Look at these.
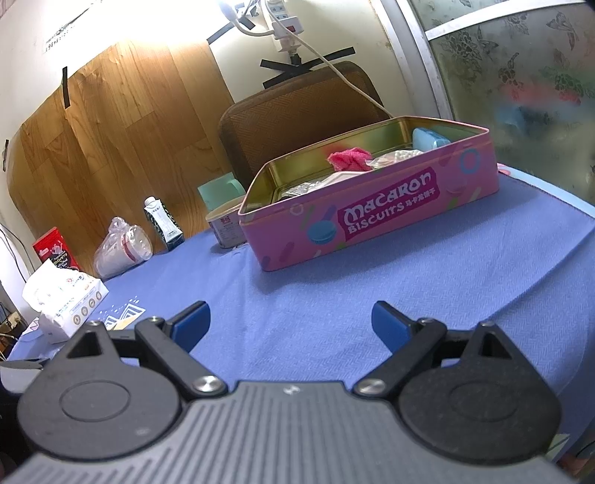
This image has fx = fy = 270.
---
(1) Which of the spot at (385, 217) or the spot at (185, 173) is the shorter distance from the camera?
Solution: The spot at (385, 217)
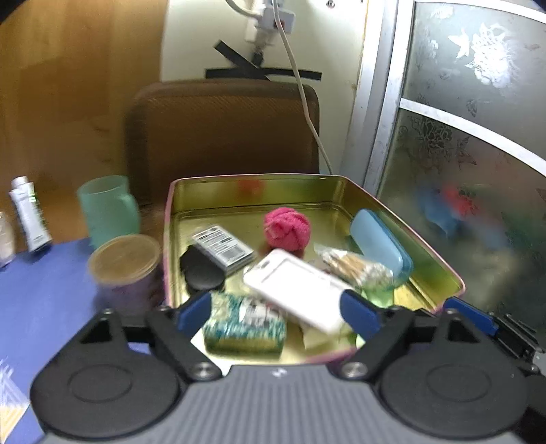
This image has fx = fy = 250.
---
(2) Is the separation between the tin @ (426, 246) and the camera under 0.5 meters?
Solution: Yes
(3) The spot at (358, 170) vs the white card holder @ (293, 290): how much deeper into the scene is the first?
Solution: Approx. 0.331 meters
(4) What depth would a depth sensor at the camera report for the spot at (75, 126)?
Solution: Approx. 0.285 meters
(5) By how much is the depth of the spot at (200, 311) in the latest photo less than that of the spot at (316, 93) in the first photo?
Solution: 0.415 meters
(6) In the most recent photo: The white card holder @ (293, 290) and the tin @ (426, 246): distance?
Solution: Approx. 0.182 meters
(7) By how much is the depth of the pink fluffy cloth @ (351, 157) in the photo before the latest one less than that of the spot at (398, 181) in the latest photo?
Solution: 0.097 meters
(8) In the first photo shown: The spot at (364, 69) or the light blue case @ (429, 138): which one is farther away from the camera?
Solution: The spot at (364, 69)
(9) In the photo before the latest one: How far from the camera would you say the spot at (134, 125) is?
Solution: Approx. 0.545 meters
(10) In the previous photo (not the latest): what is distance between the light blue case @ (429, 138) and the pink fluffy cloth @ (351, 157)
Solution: Approx. 0.129 meters
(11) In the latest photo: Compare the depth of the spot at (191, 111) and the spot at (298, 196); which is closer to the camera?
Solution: The spot at (191, 111)
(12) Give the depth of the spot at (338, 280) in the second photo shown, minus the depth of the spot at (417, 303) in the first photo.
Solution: 0.091 meters
